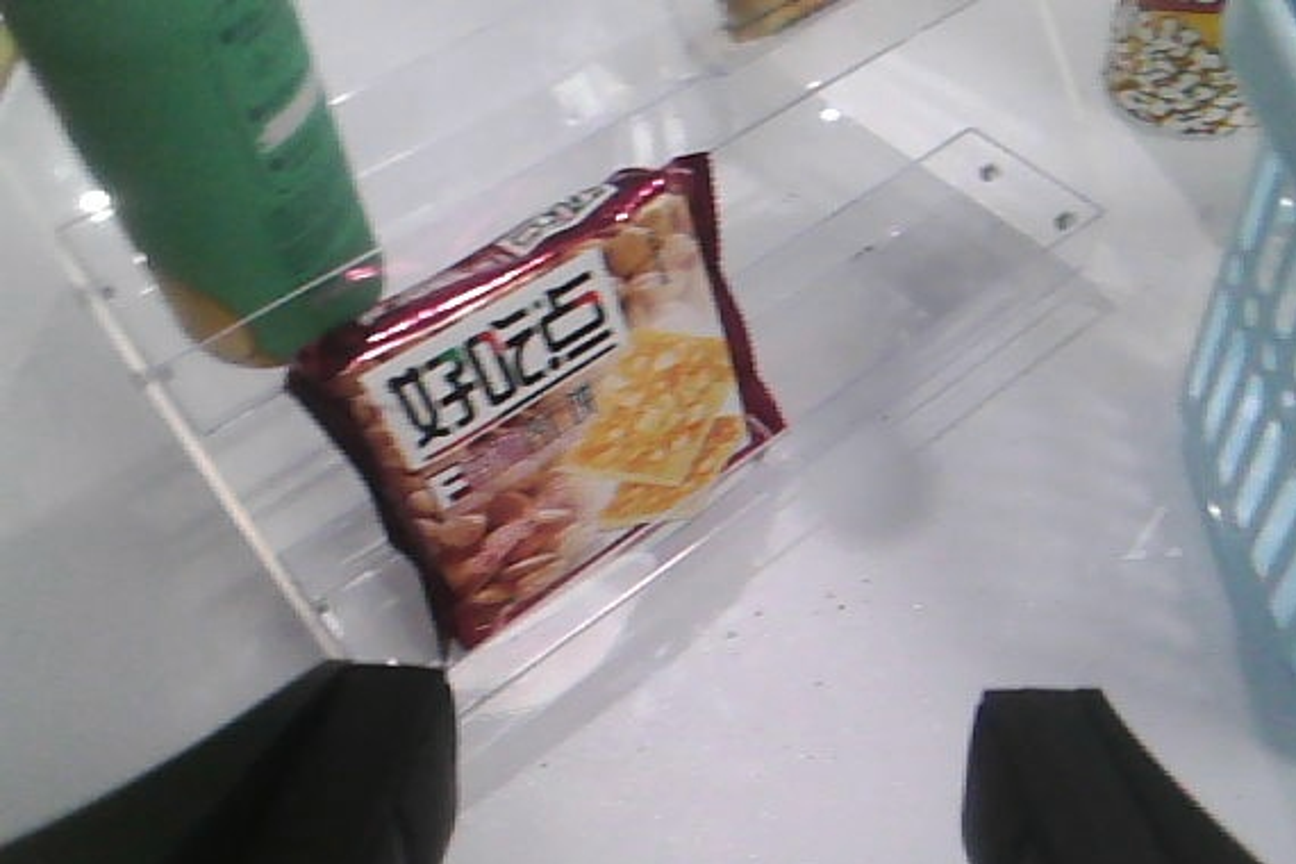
Compared with the green bottle at (189, 103), which side edge of the frame is the maroon-edged cracker packet at (553, 399) farther from, left or right? -> Left
Suppose the green bottle at (189, 103) moved straight down the image without any sideways drift. Would it end up in the right half of the frame? -> No
